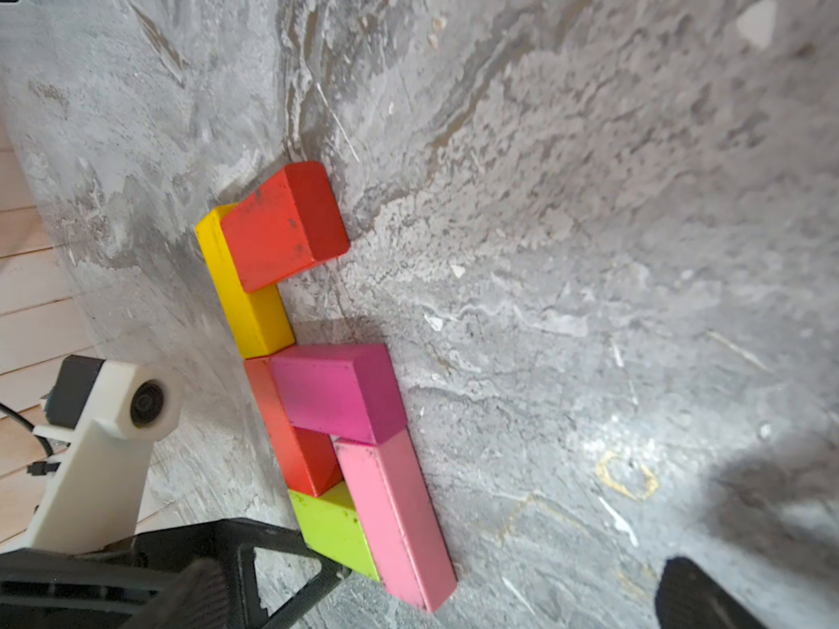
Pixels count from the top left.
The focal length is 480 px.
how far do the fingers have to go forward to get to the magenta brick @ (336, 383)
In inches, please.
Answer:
The magenta brick @ (336, 383) is 2.9 in ahead.
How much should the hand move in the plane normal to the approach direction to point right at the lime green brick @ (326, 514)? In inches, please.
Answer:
The gripper should go 2.0 in to the left and 2.9 in down.
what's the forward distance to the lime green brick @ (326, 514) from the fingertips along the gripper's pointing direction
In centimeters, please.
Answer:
8.4 cm.
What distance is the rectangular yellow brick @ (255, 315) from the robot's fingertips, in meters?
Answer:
approx 0.139 m
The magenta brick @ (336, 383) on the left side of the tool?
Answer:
yes
